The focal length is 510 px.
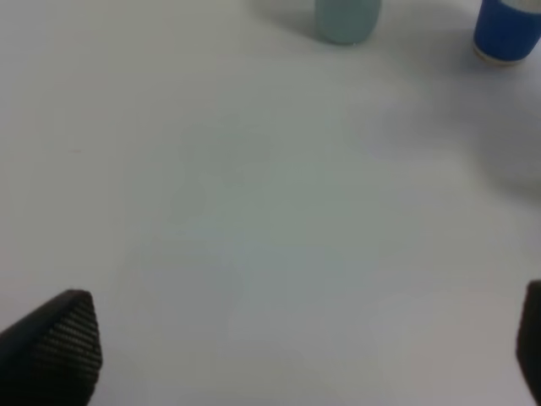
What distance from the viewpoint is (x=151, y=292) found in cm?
31.4

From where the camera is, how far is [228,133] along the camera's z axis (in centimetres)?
40.4

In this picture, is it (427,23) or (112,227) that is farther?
(427,23)

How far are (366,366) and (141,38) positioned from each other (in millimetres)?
357

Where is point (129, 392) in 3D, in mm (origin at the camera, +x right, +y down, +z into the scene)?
(-74, 102, 276)

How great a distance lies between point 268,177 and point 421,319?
0.472 ft

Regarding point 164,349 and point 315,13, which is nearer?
point 164,349

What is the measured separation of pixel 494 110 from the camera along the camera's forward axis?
1.379 feet

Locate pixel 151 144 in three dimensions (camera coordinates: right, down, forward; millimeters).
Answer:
(-91, -43, 397)

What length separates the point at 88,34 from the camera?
1.599 ft

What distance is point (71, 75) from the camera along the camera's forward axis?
17.69 inches

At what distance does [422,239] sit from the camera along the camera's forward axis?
34.0 centimetres

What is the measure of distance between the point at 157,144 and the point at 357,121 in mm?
159

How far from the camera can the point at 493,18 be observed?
0.413m

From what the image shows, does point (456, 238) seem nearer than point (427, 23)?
Yes

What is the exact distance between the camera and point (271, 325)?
0.986 ft

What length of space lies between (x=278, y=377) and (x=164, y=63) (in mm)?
299

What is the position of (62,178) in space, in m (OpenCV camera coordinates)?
(-0.149, -0.015, 0.373)

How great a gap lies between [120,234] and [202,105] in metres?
0.138

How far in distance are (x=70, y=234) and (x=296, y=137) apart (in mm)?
179

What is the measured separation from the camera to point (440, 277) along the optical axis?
32.2cm
